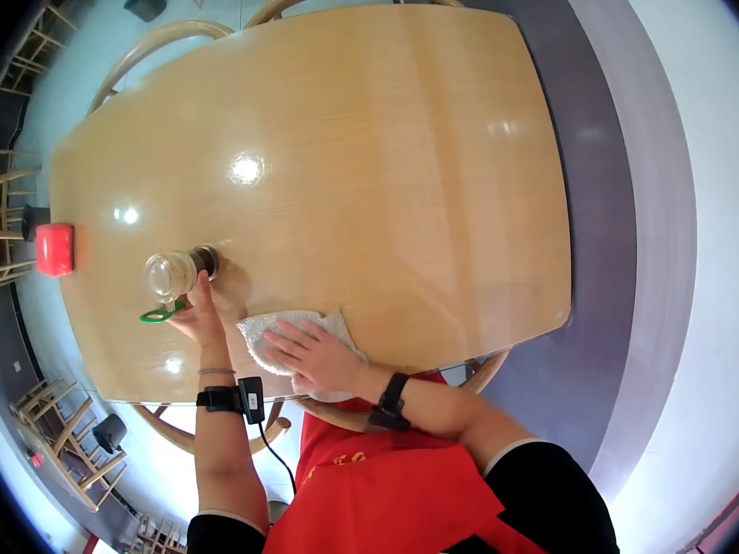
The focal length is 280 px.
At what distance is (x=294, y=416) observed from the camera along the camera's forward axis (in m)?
0.982

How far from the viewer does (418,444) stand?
0.391m

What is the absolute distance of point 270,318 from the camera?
43.2cm

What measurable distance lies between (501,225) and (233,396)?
30.82 inches

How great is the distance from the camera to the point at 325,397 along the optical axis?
0.453 m

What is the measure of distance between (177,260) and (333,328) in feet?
0.831

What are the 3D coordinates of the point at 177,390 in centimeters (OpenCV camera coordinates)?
(-42.9, 25.5, 48.5)

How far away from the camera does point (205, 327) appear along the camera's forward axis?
1.156 ft

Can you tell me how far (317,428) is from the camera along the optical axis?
576 mm

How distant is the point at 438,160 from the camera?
3.299 ft

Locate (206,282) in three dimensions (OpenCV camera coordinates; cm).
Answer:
(-22.8, 0.9, 34.7)

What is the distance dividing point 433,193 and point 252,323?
0.905 metres

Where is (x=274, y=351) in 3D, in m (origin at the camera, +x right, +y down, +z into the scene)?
(-0.155, 0.121, 0.435)

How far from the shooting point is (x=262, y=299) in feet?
1.459

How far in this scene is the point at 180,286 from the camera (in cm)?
29.7
